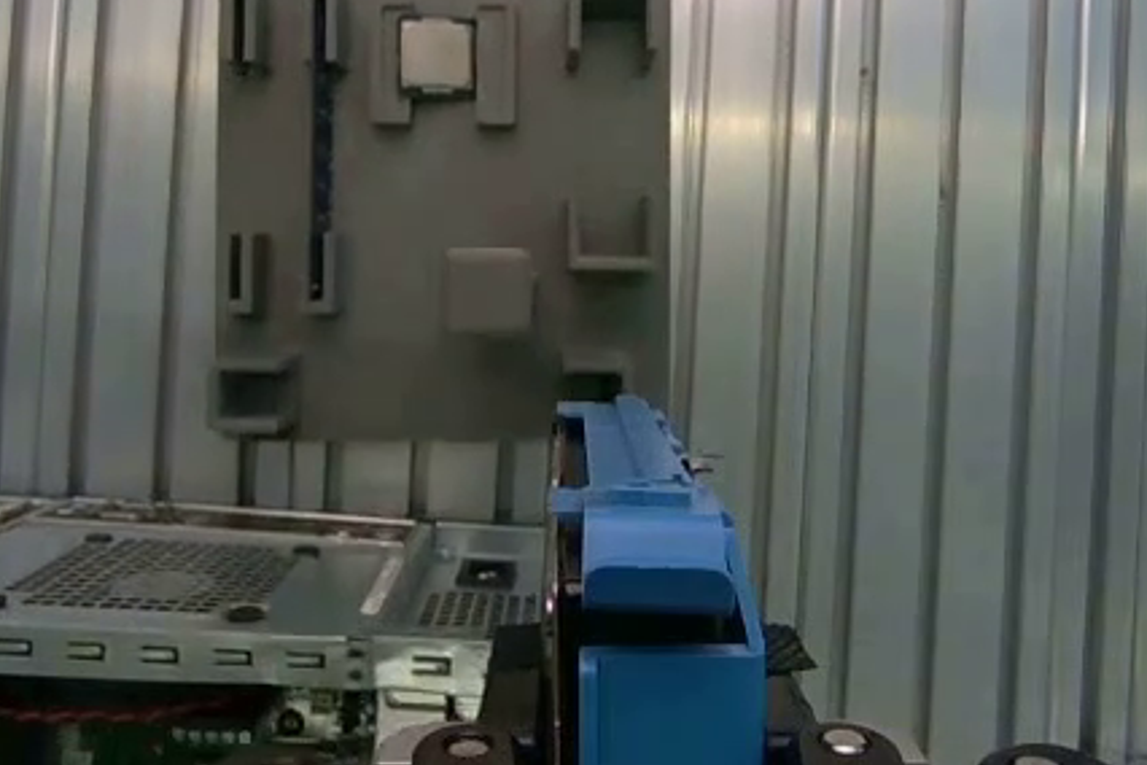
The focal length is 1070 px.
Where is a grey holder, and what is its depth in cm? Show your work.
Position in the image: (445, 214)
Endpoints: (219, 203), (666, 203)
Apparent size = 666 - 219 = 447 px
Actual size ≈ 20.4 cm
Distance from the camera = focal length · actual size / apparent size = 1070 · 20.4 / 447 = 48.8 cm
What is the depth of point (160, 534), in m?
0.43
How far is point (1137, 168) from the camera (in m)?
0.50
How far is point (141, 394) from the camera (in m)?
0.49
